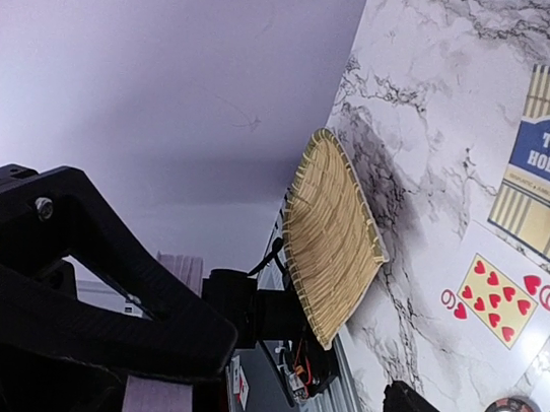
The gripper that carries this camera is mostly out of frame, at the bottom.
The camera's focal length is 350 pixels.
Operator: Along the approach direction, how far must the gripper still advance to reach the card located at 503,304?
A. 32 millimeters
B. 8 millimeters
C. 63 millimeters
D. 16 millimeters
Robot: C
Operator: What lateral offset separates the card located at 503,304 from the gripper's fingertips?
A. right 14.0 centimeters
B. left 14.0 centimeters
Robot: A
